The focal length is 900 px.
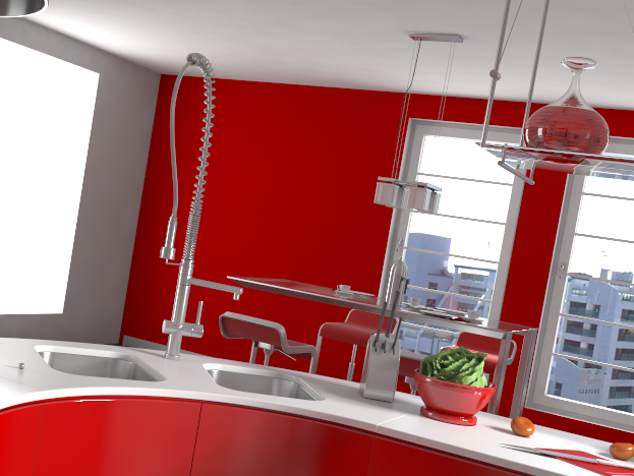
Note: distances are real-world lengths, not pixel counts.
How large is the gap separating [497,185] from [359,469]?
526cm

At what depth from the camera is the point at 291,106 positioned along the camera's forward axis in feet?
26.0

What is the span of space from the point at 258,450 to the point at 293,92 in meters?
5.89

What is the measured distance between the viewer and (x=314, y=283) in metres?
7.74

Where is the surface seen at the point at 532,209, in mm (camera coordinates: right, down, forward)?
(1633, -217, 7060)

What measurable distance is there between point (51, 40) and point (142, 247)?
7.26 ft

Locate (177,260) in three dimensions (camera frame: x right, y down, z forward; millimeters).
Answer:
(-1295, 212, 8311)

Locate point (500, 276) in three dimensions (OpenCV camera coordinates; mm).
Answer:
(1429, 303, 7233)

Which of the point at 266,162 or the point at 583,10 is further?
the point at 266,162

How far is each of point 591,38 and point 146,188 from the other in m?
4.70

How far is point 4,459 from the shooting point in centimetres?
189

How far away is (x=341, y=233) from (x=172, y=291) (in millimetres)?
1754

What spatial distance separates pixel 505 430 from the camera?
8.35 feet

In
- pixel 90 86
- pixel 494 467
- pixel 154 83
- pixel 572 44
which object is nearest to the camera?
pixel 494 467

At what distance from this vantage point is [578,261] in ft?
23.0

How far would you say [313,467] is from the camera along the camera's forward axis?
2.34 m

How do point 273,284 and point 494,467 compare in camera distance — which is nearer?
point 494,467

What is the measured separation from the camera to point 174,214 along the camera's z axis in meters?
2.65

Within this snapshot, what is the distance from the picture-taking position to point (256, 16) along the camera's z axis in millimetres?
5614

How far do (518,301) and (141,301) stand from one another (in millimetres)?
3482

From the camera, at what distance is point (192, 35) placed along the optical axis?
646cm

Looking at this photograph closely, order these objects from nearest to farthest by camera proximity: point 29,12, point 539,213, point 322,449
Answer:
point 29,12 → point 322,449 → point 539,213
